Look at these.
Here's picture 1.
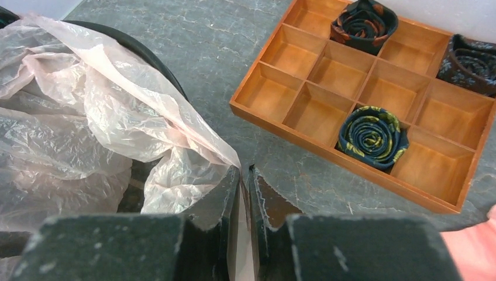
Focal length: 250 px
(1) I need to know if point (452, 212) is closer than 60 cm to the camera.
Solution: yes
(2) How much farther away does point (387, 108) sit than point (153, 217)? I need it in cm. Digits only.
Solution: 37.6
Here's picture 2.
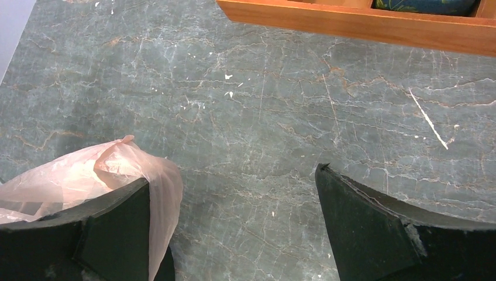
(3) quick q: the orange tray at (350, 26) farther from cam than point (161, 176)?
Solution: yes
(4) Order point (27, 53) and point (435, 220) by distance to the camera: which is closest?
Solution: point (435, 220)
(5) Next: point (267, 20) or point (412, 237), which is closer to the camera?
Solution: point (412, 237)
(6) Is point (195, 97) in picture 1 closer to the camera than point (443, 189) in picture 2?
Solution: no
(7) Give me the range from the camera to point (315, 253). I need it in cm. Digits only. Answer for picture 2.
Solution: 27.0
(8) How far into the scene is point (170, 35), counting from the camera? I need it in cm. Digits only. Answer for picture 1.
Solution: 51.4
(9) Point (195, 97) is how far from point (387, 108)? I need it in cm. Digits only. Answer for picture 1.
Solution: 33.1
